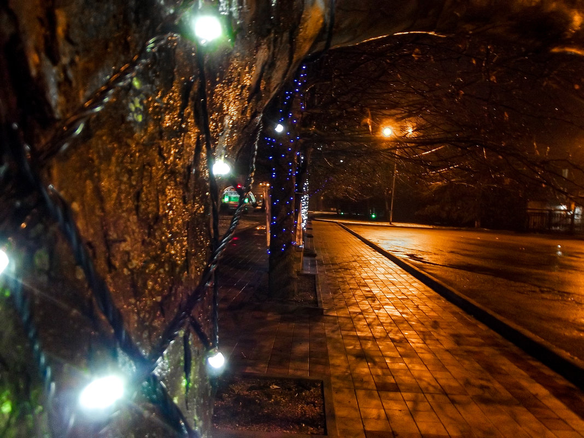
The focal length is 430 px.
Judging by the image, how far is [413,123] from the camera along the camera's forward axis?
808cm

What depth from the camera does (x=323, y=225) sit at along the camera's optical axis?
35.6m

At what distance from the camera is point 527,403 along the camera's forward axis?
15.7ft

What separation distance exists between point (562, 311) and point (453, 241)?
53.0 feet

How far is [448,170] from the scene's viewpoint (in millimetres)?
6691

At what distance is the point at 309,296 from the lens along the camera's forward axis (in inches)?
353

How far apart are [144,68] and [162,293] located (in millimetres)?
571

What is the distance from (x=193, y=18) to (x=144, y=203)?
513 mm

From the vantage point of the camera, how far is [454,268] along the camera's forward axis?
14734 mm

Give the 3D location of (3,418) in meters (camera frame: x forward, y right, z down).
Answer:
(0.74, -0.49, 0.34)

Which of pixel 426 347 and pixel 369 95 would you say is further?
pixel 369 95

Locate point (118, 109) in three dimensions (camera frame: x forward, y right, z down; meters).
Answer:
(0.98, -0.39, -0.25)

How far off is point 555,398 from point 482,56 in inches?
179

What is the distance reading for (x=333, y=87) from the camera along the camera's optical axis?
824 centimetres

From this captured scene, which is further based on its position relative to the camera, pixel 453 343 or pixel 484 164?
pixel 453 343

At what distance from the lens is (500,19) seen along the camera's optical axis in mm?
2043

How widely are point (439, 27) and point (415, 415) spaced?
3.68 m

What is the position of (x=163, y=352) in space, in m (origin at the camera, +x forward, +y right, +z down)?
(1.13, -0.33, 0.35)

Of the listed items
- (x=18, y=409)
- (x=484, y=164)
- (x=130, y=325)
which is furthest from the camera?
(x=484, y=164)

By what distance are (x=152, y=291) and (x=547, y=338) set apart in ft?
26.0

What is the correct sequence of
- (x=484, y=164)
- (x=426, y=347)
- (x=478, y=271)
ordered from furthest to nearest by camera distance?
(x=478, y=271), (x=426, y=347), (x=484, y=164)

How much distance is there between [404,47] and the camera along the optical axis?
787 cm
